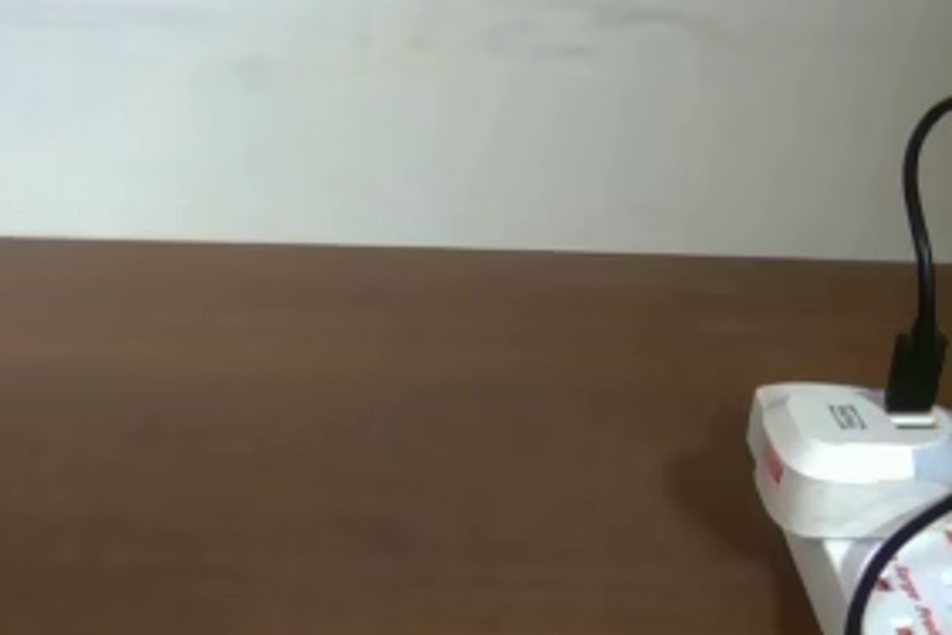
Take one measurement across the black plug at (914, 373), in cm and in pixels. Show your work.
Real span ~ 3.0 cm
Edge pixels: (907, 413), (924, 324)
Span in pixels = sqrt((924 - 907)**2 + (413 - 324)**2) = 91 px
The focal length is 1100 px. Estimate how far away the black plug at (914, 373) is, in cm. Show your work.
Depth = focal length * real span / span in pixels = 1100 * 3.0 / 91 = 36.3 cm
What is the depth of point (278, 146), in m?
0.604
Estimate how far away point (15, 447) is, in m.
0.441
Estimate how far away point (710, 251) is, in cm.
63.5
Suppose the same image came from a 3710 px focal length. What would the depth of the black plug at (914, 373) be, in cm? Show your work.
Depth = focal length * real span / span in pixels = 3710 * 3.0 / 91 = 122.3 cm
